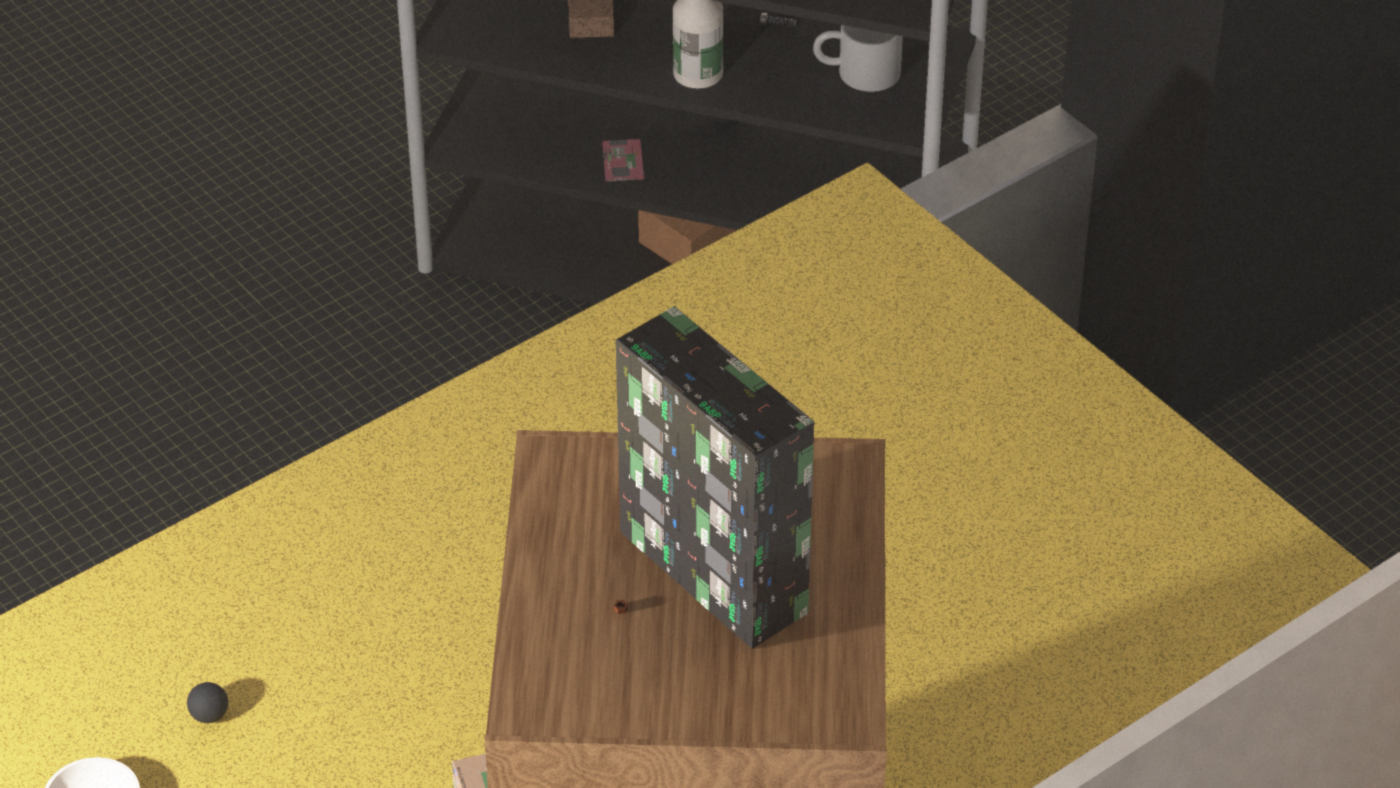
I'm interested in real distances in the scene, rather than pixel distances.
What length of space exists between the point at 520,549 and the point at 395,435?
880 millimetres

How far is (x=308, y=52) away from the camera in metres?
5.37

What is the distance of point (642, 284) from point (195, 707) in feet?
2.47

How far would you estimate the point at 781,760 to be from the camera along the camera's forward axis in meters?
2.58

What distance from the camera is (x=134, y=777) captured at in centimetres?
321.7

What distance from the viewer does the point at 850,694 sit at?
2.61 metres

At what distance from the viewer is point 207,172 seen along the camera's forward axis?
516.6 centimetres

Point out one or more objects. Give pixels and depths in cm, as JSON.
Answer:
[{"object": "ball", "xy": [207, 702], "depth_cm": 327.6}]

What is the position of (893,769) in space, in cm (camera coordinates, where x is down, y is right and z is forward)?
(35.6, 18.3, 326.3)

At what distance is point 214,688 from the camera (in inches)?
129.33

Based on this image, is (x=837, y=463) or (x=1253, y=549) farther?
(x=1253, y=549)

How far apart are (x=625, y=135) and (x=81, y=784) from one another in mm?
1879

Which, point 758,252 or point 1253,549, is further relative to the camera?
point 758,252

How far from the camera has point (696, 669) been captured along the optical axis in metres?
2.63

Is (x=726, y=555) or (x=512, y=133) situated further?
(x=512, y=133)

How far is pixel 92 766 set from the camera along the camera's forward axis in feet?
10.61

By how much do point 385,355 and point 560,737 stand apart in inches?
92.43

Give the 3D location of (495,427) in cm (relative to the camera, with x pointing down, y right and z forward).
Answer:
(3.5, -21.3, 358.8)
